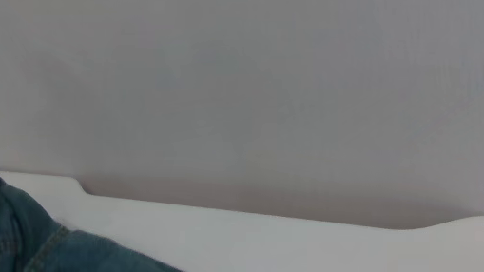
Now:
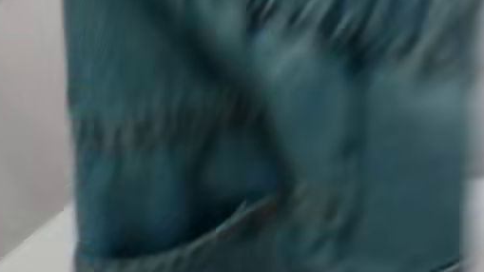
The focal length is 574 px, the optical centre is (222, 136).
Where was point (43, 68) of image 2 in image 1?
out of view
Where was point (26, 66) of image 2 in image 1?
out of view
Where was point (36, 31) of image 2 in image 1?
out of view
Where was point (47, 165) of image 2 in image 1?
out of view
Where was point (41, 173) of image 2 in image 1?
out of view
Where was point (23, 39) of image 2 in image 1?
out of view
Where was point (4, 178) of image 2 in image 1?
out of view
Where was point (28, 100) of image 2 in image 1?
out of view
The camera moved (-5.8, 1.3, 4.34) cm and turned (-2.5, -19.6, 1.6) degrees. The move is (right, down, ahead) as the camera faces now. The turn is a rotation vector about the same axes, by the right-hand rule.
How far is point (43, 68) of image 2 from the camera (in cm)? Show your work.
Same point in image 1: out of view, so can't triangulate
Depth ~ 88.6 cm
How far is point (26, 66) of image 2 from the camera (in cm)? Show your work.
Same point in image 1: out of view, so can't triangulate
Depth ~ 89.1 cm
